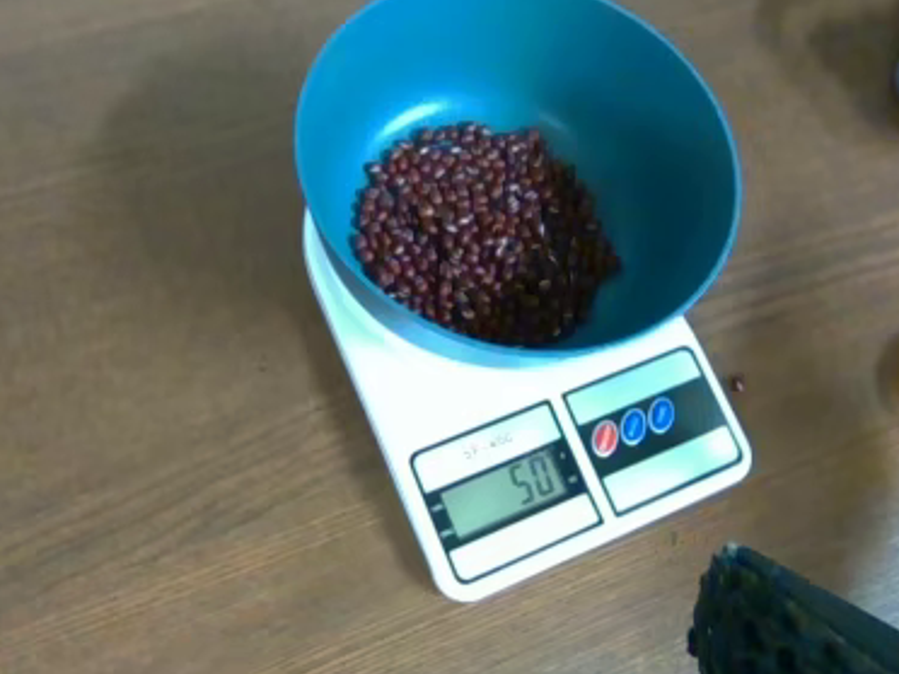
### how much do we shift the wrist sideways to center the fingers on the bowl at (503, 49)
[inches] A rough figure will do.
Roughly 3 inches right.

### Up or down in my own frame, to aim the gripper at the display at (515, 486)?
You'd move down.

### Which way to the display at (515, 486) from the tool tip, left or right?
Pretty sure it's right.

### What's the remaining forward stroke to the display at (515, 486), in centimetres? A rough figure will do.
19 centimetres.

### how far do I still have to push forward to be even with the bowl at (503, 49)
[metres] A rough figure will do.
I'd say 0.30 metres.

